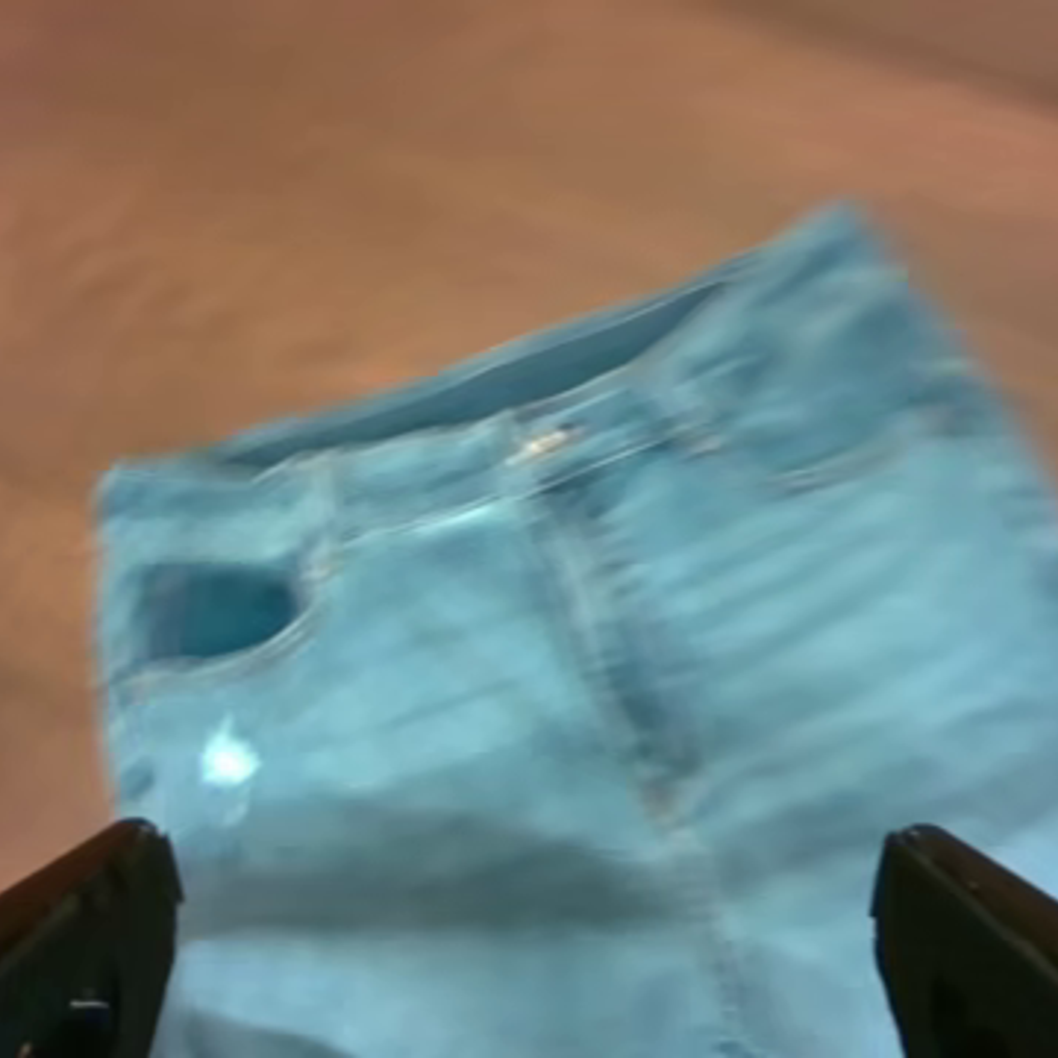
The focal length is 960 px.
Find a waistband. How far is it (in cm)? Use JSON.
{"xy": [639, 377], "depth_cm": 44.0}
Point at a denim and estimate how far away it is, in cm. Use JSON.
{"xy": [601, 621], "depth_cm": 41.2}
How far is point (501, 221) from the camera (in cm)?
46.4
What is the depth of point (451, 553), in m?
0.422
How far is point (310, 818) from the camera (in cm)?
39.2
